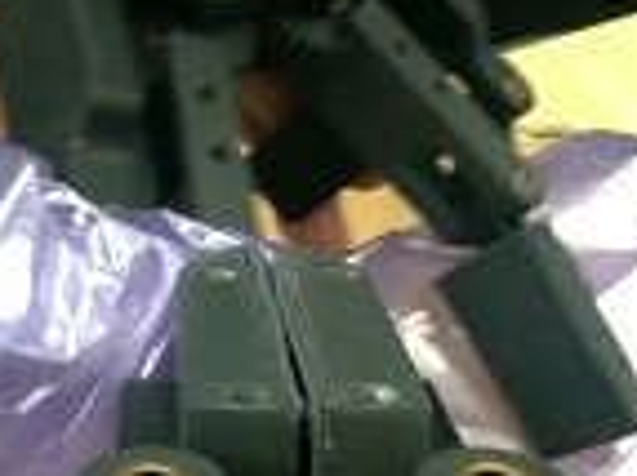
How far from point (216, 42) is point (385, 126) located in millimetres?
39

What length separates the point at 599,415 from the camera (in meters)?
0.175

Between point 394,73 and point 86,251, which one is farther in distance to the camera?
point 394,73

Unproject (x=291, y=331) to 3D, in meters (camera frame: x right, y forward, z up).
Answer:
(-0.003, 0.091, -0.009)

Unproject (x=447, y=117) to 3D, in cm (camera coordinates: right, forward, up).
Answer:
(2.2, 17.8, 2.1)

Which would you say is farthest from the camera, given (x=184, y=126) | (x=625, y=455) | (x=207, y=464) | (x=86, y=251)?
(x=625, y=455)

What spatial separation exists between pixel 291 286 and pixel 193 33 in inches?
2.49

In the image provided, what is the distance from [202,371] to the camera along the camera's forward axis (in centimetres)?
8.2

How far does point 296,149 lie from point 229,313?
0.111 metres

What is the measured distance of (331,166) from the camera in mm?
198

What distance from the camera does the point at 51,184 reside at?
11.2cm

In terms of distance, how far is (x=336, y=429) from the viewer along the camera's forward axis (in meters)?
0.077

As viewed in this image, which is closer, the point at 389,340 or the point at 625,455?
the point at 389,340

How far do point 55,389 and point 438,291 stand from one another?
10.0 cm

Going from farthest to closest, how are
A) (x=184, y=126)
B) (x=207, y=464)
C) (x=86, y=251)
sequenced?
(x=184, y=126), (x=86, y=251), (x=207, y=464)

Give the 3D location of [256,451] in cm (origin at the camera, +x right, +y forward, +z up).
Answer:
(-0.5, 7.7, -1.7)

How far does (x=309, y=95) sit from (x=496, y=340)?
2.25 inches

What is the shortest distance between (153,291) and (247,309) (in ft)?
0.060

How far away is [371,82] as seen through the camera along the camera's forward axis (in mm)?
178

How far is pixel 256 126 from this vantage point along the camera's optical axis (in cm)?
20.1

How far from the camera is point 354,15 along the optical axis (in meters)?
0.175

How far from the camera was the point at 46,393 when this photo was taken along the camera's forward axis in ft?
0.341

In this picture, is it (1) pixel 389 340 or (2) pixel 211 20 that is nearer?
(1) pixel 389 340
